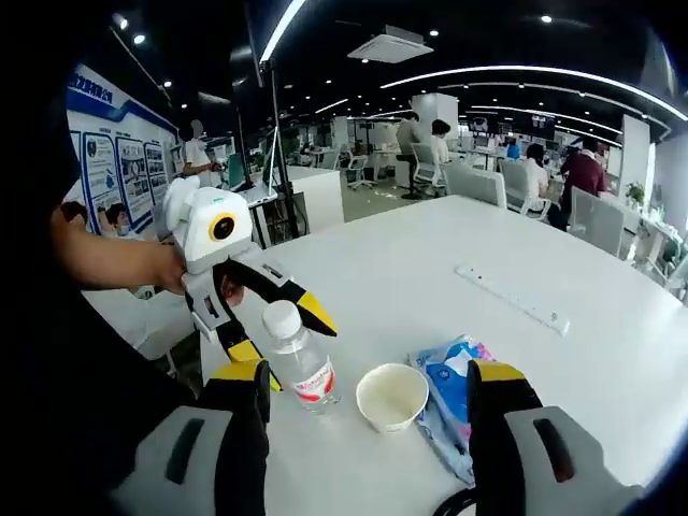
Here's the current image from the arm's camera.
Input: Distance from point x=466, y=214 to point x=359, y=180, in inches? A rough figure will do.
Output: Approximately 153 in.
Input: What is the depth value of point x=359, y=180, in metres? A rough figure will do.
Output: Approximately 4.43 m.
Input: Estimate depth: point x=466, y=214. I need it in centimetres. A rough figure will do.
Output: Approximately 87 cm.
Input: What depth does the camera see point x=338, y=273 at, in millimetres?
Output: Approximately 561 mm.
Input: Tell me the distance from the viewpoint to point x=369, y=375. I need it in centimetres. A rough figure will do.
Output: Approximately 23 cm.
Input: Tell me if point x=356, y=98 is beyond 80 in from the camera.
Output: Yes.
